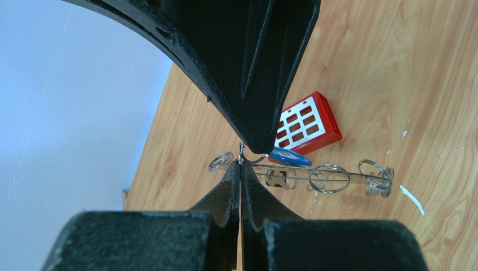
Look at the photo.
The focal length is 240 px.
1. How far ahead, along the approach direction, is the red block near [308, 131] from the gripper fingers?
Around 12.3 cm to go.
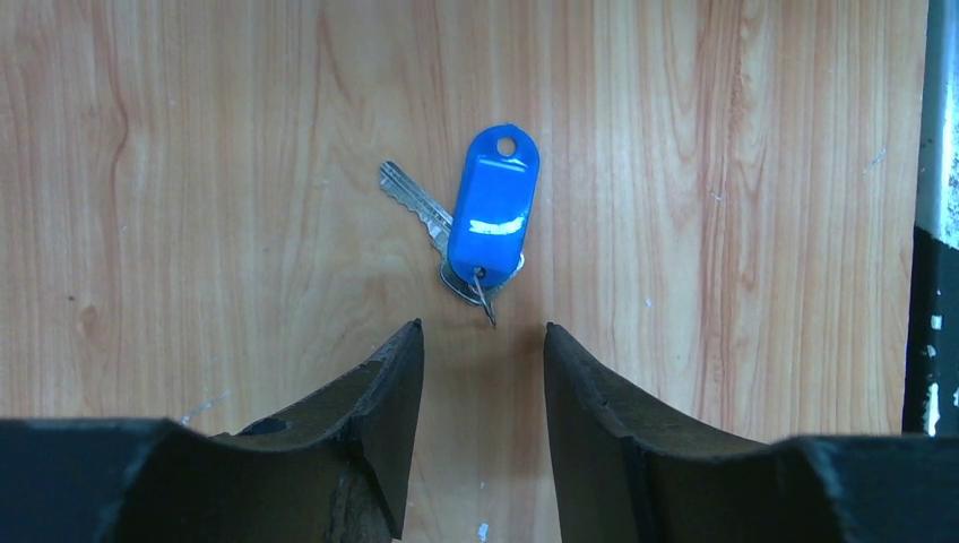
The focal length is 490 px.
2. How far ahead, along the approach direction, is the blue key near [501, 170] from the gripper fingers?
Around 3.7 cm to go.
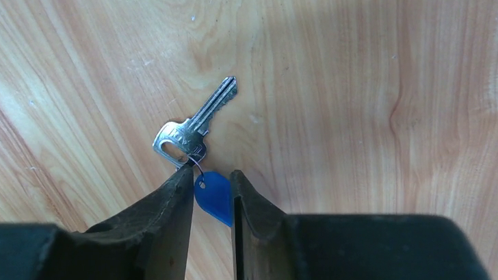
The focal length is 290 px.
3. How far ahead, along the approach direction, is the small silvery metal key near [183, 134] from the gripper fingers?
Around 1.1 cm to go.
